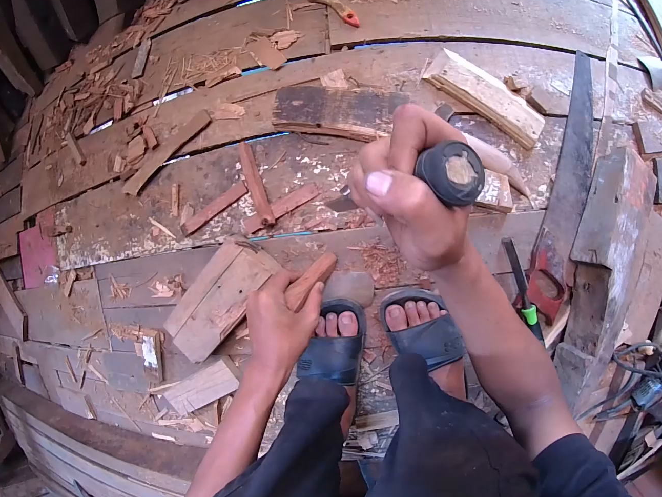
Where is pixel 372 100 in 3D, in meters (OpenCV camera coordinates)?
(0.062, -0.235, 0.460)

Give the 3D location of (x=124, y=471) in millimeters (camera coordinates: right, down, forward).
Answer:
(-543, 543, 512)

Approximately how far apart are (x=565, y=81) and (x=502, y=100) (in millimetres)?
182

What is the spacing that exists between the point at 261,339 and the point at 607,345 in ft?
1.802

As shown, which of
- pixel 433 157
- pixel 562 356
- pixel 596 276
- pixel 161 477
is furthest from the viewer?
pixel 161 477

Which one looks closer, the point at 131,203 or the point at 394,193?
the point at 394,193

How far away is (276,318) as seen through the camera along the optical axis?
366 mm

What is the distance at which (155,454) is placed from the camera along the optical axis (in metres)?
0.549

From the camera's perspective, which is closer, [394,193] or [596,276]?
[394,193]

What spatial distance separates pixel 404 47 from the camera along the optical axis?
473mm

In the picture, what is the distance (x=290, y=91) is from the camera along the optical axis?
1.559 ft

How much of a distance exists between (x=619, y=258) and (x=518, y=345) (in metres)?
0.311

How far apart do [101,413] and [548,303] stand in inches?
45.20

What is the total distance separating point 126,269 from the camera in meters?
0.588

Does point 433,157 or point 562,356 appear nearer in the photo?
point 433,157

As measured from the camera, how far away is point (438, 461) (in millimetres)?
147

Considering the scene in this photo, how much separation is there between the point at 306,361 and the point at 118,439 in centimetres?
62.6

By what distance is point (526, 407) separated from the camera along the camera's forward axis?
0.271 m

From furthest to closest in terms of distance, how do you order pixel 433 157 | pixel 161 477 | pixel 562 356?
pixel 161 477
pixel 562 356
pixel 433 157

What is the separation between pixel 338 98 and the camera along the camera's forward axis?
468 millimetres

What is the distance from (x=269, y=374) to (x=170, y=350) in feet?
1.170

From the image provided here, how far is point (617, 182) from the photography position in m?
0.353

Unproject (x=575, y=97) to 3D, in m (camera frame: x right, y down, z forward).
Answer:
(0.459, -0.301, 0.417)
